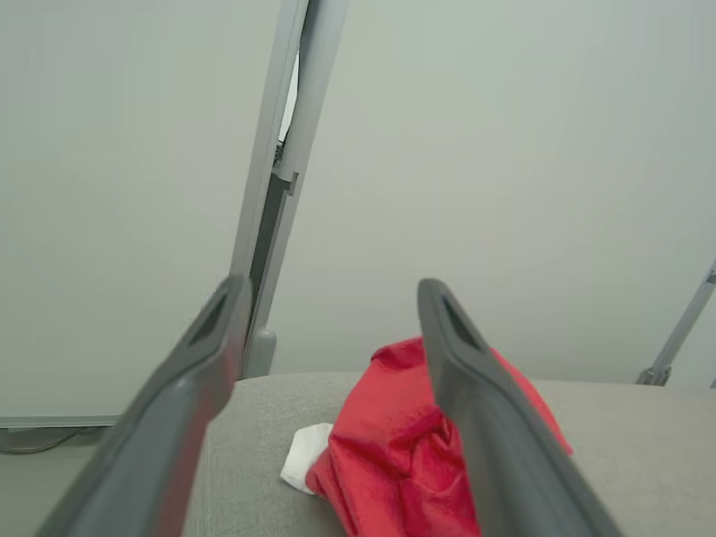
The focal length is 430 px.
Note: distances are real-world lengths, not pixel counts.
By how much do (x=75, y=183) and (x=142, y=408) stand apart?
1.753 feet

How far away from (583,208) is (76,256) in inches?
33.58

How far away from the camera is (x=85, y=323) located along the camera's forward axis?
563 millimetres

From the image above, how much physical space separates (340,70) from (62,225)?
0.40m

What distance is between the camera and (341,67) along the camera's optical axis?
0.56 m

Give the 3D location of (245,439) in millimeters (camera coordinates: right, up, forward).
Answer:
(-88, -133, 326)

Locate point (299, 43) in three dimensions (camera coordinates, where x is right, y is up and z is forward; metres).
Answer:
(-0.074, 0.284, 0.529)

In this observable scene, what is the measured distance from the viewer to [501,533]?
0.06 meters

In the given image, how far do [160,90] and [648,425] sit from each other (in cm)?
66.9

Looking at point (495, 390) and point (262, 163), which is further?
point (262, 163)

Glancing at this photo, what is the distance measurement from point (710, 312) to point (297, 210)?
3.729ft

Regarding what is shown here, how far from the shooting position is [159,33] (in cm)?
46.3

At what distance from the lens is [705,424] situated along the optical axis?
1.674 feet

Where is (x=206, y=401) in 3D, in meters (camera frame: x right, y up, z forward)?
(-0.028, -0.024, 0.077)

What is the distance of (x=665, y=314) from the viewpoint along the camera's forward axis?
3.625ft

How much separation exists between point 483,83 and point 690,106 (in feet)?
1.59

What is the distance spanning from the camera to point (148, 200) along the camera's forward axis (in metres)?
0.53

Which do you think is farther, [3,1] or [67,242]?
[67,242]

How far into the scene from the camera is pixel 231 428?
34.0 centimetres

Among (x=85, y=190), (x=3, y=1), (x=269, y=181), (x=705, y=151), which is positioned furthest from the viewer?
(x=705, y=151)

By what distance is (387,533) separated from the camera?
21.0 cm

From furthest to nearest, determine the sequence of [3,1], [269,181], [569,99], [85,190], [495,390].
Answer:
[569,99], [269,181], [85,190], [3,1], [495,390]

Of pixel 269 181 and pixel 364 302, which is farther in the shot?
pixel 364 302
